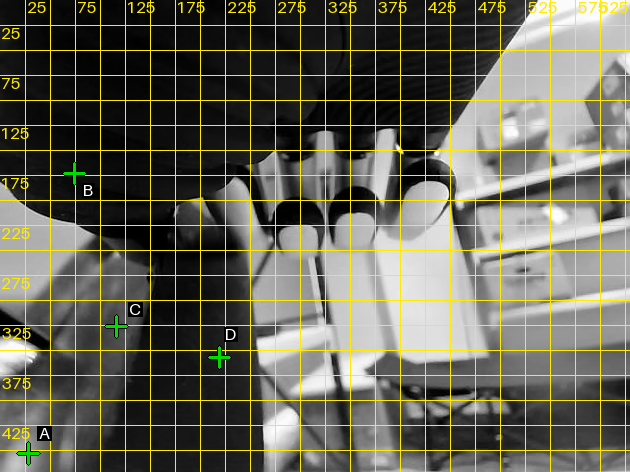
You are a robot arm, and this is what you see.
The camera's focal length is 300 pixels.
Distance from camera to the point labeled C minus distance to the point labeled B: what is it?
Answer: 1.3in
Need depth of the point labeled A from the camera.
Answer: 2.7in
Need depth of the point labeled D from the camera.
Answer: 3.1in
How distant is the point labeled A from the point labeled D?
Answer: 1.9in
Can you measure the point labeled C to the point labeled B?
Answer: 2.0in
